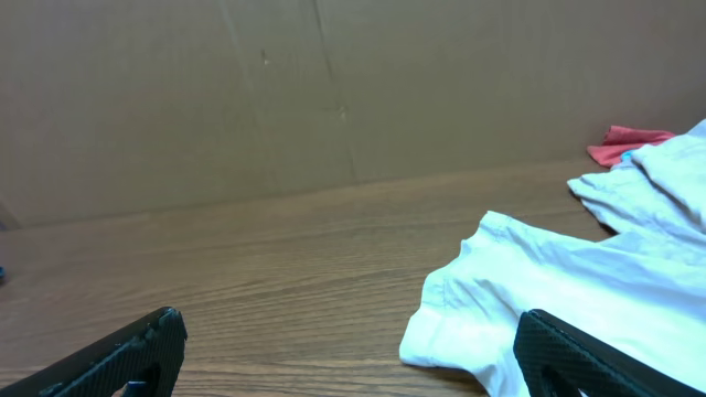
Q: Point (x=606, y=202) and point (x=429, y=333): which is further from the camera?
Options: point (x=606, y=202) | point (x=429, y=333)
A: point (x=606, y=202)
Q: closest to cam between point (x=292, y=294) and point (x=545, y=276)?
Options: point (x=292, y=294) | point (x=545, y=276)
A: point (x=545, y=276)
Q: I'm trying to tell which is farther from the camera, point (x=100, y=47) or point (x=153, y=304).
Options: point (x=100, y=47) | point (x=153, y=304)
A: point (x=100, y=47)
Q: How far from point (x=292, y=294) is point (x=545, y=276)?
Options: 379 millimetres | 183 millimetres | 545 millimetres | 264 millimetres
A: 264 millimetres
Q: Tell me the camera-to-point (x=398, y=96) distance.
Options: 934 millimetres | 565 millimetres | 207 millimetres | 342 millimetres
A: 565 millimetres
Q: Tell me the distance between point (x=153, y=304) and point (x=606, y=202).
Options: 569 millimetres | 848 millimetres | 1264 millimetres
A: 569 millimetres
